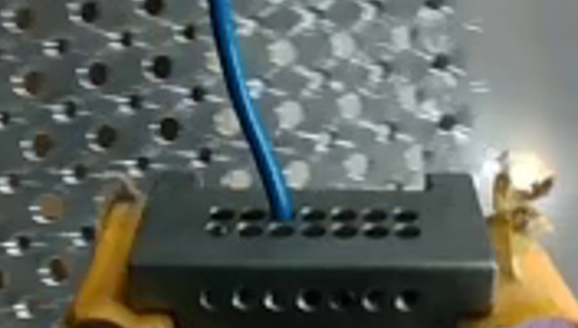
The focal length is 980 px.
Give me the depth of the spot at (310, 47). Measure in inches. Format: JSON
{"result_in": 12.5}
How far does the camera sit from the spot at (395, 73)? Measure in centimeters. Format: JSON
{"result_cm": 32.0}
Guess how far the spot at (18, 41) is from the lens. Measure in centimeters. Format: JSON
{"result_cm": 30.8}
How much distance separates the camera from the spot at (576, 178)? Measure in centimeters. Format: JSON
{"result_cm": 32.7}
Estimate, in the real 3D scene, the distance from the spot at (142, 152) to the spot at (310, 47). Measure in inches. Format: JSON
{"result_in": 2.5}
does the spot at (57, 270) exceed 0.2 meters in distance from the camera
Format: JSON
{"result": true}
